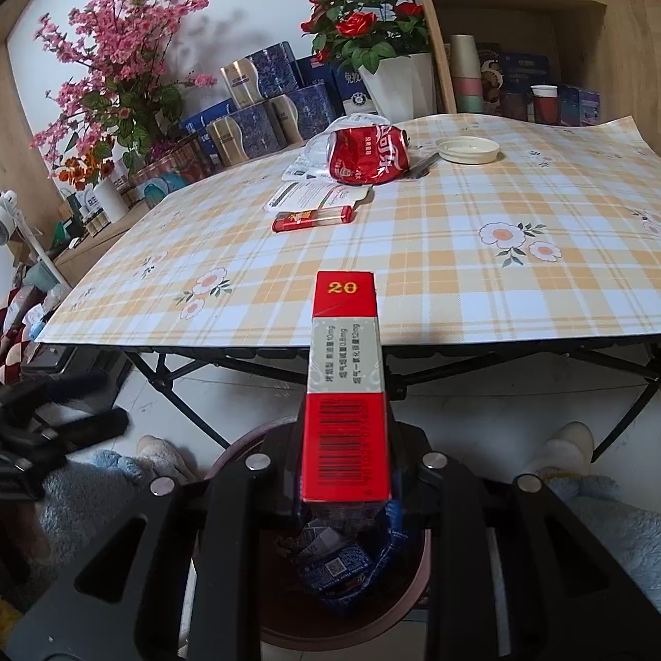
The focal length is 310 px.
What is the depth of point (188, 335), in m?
0.234
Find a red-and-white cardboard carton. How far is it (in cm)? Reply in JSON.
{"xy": [347, 386], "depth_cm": 9.2}
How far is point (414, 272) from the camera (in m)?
0.216
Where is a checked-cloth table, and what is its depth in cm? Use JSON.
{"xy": [445, 284], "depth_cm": 20.0}
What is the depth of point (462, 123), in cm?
50.7
